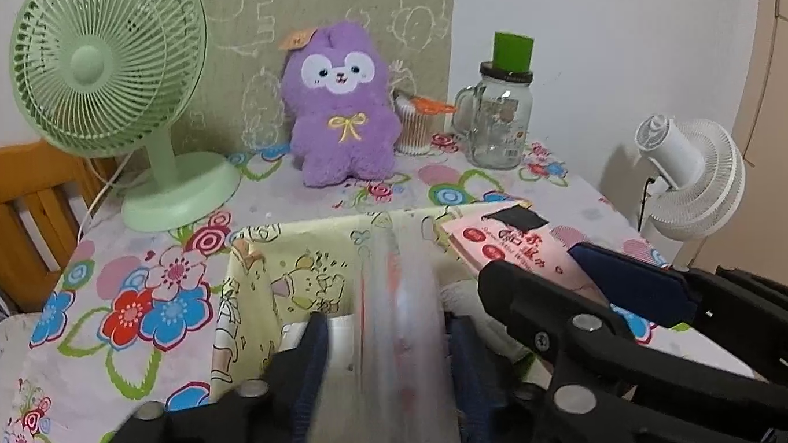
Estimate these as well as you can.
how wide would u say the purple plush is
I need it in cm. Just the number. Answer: 11.9
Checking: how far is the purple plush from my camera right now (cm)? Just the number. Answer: 39.5
